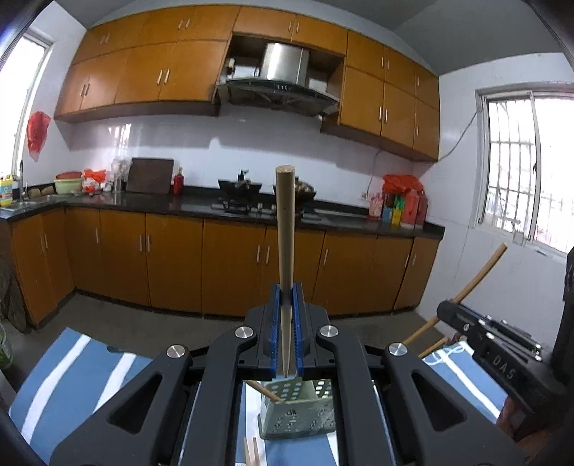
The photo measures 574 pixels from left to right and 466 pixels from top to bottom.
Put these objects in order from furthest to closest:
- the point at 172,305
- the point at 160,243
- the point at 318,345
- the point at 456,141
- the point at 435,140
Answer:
the point at 435,140 > the point at 456,141 > the point at 172,305 > the point at 160,243 > the point at 318,345

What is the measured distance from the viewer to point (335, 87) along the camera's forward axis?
1.507 m

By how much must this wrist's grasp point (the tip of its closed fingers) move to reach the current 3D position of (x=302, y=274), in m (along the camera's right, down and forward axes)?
(0.113, 0.247, 1.343)

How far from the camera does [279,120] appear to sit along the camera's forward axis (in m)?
1.724

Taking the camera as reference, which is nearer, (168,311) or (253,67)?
(168,311)

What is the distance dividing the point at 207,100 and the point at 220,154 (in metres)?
0.519

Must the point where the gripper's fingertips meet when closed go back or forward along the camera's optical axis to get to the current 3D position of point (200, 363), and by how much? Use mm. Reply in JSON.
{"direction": "back", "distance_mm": 67}

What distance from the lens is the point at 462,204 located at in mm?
1450

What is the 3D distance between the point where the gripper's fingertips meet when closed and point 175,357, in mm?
81

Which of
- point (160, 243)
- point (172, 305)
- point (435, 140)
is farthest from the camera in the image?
point (435, 140)

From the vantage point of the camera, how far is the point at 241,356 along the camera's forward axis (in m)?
0.067

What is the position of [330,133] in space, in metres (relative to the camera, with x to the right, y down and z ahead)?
(0.392, -0.874, 1.777)

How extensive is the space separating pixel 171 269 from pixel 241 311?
1.836ft

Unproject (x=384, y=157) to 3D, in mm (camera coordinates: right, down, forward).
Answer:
(995, -764, 1990)

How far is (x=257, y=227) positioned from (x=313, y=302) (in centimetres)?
69.0

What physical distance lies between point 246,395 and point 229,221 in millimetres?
1062

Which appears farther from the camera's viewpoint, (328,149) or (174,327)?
(328,149)

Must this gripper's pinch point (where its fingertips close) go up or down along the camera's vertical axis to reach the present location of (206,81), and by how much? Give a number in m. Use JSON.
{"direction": "up", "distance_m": 1.078}

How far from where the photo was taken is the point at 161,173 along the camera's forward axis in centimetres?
158.5

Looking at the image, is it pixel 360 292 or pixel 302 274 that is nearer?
pixel 302 274

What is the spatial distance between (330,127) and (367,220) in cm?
85.0

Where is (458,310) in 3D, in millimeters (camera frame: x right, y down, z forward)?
(142, 64, 133)

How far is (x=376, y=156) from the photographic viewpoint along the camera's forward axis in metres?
1.971

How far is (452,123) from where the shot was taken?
1.466 m

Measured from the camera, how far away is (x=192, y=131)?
1.601 metres

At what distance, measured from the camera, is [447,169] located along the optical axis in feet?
5.297

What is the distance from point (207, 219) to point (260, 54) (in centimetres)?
148.7
